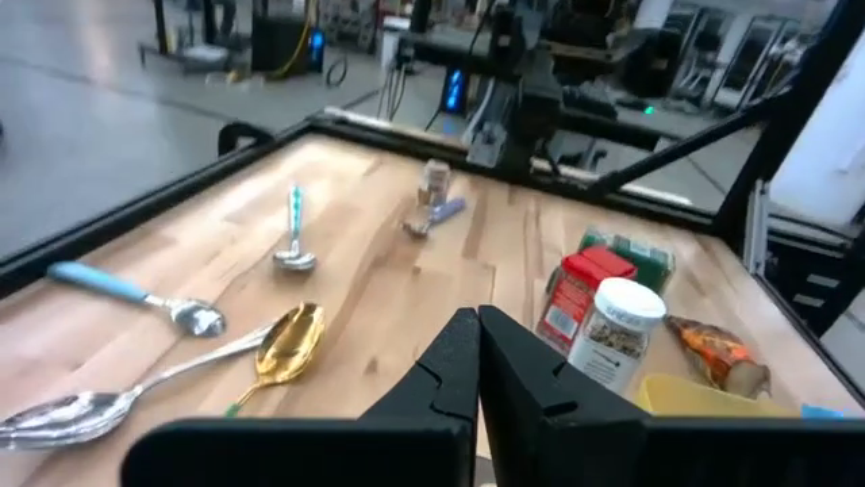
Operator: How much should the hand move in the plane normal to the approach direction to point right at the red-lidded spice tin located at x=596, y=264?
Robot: right by 12.8cm, then down by 8.8cm
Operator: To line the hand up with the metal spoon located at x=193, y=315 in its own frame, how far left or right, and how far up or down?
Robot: left by 20.2cm, then down by 11.2cm
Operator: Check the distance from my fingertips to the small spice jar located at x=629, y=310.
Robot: about 20.7cm
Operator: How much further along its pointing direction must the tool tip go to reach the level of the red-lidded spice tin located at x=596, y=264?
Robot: about 25.7cm
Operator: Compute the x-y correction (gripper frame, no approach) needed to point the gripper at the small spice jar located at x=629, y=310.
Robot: right by 11.3cm, then down by 7.9cm
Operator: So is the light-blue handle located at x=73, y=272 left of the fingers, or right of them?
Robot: left
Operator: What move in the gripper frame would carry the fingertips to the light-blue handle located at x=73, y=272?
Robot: left by 30.4cm, then down by 8.3cm, then forward by 22.4cm
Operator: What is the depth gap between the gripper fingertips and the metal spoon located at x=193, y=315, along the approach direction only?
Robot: about 20.7cm
